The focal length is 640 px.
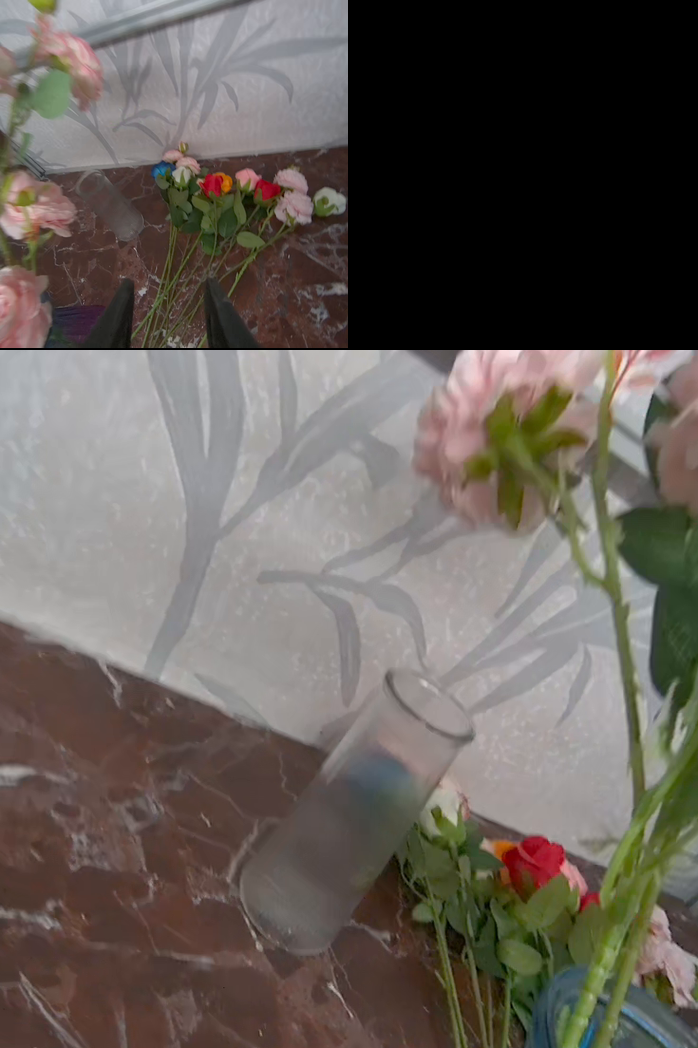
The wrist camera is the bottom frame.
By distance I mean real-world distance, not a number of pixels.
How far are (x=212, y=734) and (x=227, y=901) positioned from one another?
7.34 inches

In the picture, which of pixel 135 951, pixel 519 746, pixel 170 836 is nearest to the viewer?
pixel 135 951

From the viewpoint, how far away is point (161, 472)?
56.5 centimetres

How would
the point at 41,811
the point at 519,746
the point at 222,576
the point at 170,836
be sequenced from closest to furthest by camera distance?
1. the point at 41,811
2. the point at 170,836
3. the point at 222,576
4. the point at 519,746

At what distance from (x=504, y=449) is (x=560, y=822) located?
2.233 ft

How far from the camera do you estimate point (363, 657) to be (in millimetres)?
695

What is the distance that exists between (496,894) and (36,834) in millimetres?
412

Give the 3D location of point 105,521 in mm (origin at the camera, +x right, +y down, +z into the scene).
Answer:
(-226, -152, 577)

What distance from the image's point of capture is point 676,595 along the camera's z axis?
0.716ft

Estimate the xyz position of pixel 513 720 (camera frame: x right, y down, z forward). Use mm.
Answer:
(186, 26, 767)

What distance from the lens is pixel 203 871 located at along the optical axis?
47.8 cm

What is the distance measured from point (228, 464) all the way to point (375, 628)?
212 mm

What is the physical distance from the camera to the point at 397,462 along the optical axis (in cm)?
59.8

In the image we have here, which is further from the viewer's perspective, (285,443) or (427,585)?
(427,585)

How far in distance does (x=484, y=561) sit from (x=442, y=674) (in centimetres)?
12.3

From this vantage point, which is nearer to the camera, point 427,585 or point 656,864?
point 656,864

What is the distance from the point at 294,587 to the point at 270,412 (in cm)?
15.3

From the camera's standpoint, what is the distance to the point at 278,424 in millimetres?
562

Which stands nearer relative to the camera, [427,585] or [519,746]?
[427,585]

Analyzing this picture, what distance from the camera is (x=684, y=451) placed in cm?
21.6

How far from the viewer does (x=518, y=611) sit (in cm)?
69.7

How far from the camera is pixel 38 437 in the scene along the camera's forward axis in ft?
1.746

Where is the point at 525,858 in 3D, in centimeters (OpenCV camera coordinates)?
(16.8, 14.7, 63.7)
